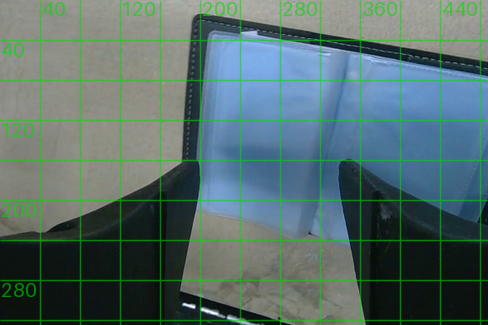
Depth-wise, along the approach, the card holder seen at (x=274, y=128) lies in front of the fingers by 0.7 inches.
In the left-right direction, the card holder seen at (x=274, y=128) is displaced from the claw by 0.1 inches right.
